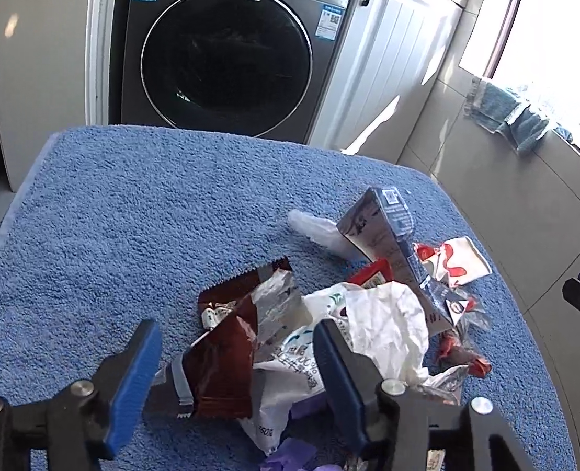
- For my depth test, please say which of the spot at (x=104, y=29) and the brown foil wrapper @ (x=222, y=374) is the farther object.
- The spot at (x=104, y=29)
- Who is nearer to the camera, the spot at (x=322, y=170) or the spot at (x=290, y=324)?
- The spot at (x=290, y=324)
- How far is the spot at (x=79, y=72) from me, looking through this camera? No need to be exact. Say it as you would aloud.
- Sixty-two centimetres
- whether the spot at (x=118, y=223) is farther from the viewer than the spot at (x=213, y=110)
Return a boolean.
- False
